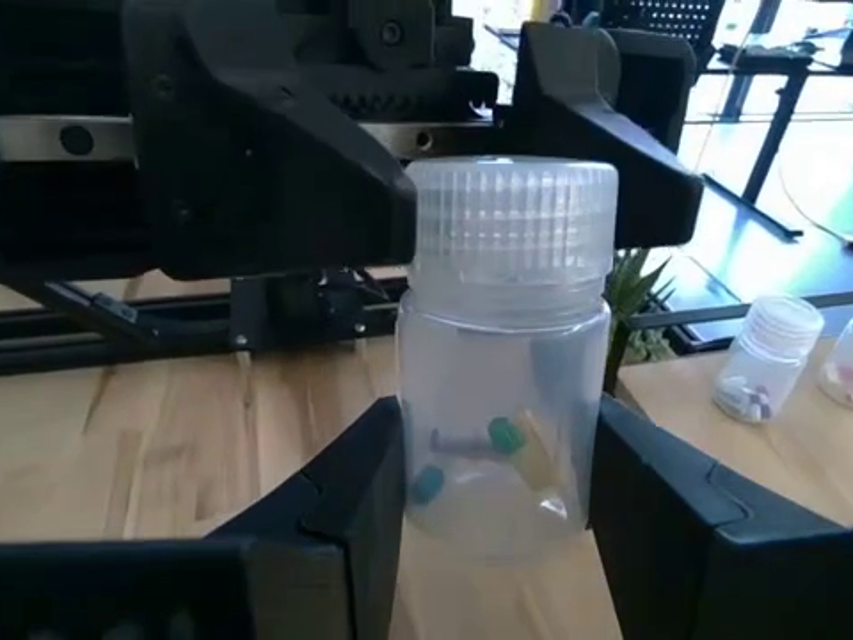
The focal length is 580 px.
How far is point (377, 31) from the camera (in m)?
0.128
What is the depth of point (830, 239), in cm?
274.0
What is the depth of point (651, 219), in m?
0.099
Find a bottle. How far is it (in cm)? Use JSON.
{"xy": [505, 312], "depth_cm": 8.4}
